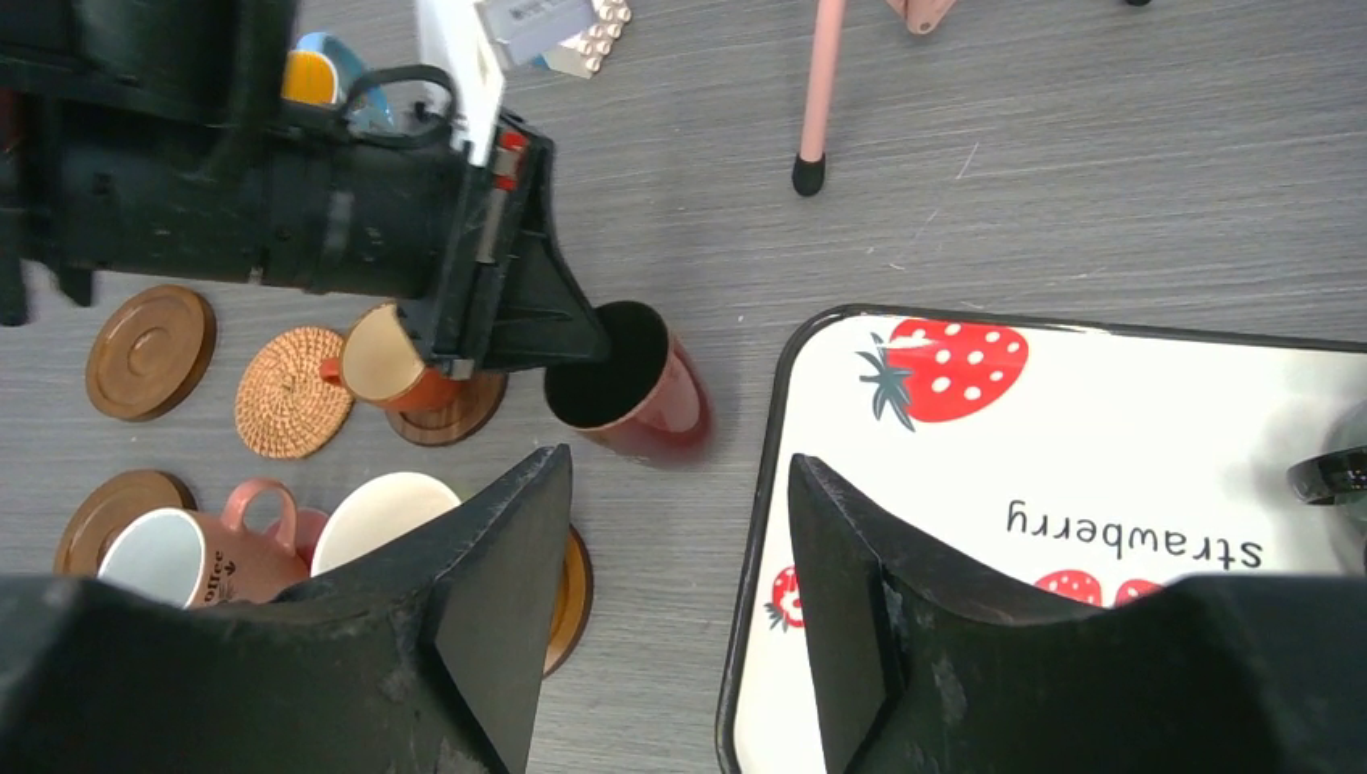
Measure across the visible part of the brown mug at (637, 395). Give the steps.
True size ≈ 5.6 cm
Opposite edges: (599, 442), (680, 344)
Size in the image = sqrt((680 - 599)^2 + (442 - 344)^2) = 127 px
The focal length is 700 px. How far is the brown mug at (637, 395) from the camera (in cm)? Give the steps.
Depth = focal length * true size / size in the image = 700 * 5.6 / 127 = 30.9 cm
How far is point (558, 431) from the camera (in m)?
0.430
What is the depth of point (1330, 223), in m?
0.356
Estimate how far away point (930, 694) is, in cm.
6.3
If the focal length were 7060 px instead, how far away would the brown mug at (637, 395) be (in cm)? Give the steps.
Depth = focal length * true size / size in the image = 7060 * 5.6 / 127 = 311.3 cm
